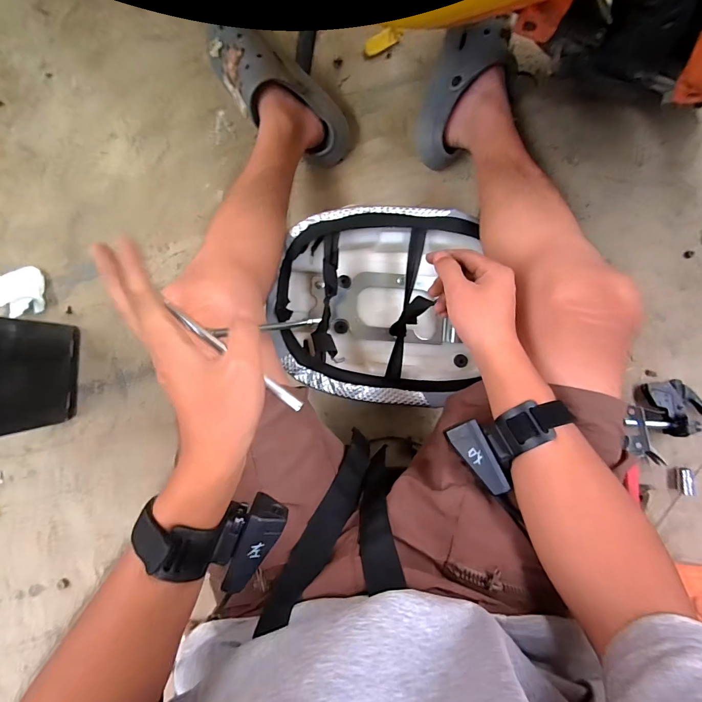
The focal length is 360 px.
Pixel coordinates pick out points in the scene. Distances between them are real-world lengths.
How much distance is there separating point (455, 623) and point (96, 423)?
2.383 ft

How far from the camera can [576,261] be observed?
0.374 metres

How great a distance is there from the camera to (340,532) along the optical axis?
36.2cm

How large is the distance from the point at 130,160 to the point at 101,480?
61.7cm

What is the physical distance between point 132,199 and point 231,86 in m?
0.284

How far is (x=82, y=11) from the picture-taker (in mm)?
692

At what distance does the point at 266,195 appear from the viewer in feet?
1.607

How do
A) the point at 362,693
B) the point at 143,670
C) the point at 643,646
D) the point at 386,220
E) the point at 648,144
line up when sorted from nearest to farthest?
the point at 362,693
the point at 643,646
the point at 143,670
the point at 386,220
the point at 648,144

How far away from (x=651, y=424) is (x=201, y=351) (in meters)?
0.714

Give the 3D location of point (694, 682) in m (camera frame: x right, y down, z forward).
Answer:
(0.189, 0.183, 0.198)

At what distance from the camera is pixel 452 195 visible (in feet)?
2.010

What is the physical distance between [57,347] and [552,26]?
0.842 m

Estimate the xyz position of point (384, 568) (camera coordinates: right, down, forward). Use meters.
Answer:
(0.028, 0.184, 0.305)

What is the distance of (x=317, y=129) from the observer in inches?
23.26

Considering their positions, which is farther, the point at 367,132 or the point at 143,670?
the point at 367,132

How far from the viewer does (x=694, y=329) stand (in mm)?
592

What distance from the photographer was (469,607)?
26.5 cm

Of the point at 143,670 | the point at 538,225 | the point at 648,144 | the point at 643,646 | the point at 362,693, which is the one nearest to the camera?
the point at 362,693

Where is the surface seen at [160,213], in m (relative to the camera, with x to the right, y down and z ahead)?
(-0.359, -0.260, 0.680)

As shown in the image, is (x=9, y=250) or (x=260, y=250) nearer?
(x=260, y=250)

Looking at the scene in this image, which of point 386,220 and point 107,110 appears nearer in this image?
point 386,220

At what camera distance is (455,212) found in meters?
0.494

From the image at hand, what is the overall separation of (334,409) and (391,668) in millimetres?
444
